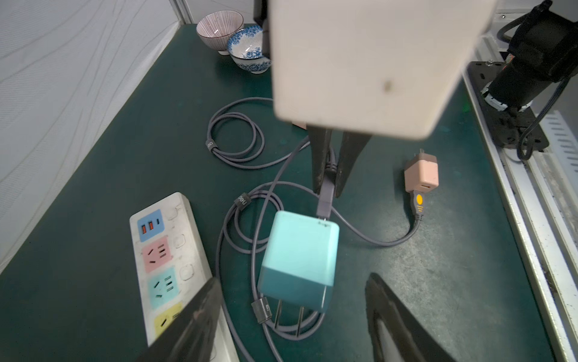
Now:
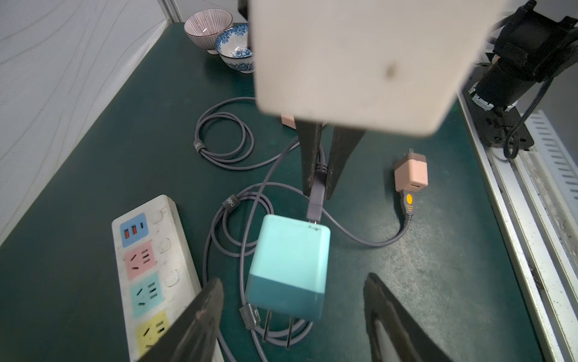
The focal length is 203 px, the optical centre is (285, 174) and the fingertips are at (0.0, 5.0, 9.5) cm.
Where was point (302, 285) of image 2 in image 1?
[312, 278]
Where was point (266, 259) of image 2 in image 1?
[278, 252]
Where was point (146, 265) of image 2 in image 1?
[163, 260]
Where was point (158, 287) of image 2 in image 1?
[174, 280]
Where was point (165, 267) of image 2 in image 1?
[180, 261]
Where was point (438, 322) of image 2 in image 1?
[447, 322]
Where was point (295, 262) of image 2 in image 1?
[305, 256]
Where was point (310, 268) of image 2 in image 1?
[320, 261]
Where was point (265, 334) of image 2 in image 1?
[275, 328]
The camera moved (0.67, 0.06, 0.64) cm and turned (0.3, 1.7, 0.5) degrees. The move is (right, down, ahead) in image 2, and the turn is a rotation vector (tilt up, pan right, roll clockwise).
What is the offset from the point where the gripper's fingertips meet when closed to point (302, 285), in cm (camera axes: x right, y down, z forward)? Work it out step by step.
Match in image 1: (312, 278)
Lens distortion: small
Corrected for the turn = (312, 278) rotated by (-0.3, -1.7, -0.5) degrees = (307, 279)
Disparity in y = 279 − 285 = -6 px, too small to triangulate
Depth by eye ≈ 10.0 cm
Right of the camera ≈ 0.8 cm
Down from the camera ≈ 5.1 cm
Offset = (right, down, depth) − fingertips = (0.8, 5.1, 10.0) − (0.0, 5.0, 9.5) = (0.8, 0.1, 0.5) cm
Would the fingertips close on that exact spot? yes
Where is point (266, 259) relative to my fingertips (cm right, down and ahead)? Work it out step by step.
Match in image 1: (278, 252)
Lens distortion: small
Corrected for the turn = (278, 252) rotated by (-0.3, -1.7, -0.5) degrees = (273, 253)
Disparity in x = 273 − 266 = 7 px, too small to triangulate
Depth by eye ≈ 10.6 cm
Right of the camera ≈ -1.0 cm
Down from the camera ≈ 4.1 cm
Offset = (right, down, depth) − fingertips = (-1.0, 4.1, 10.6) − (0.0, 5.0, 9.5) = (-1.0, -0.9, 1.1) cm
Would the fingertips close on that exact spot? maybe
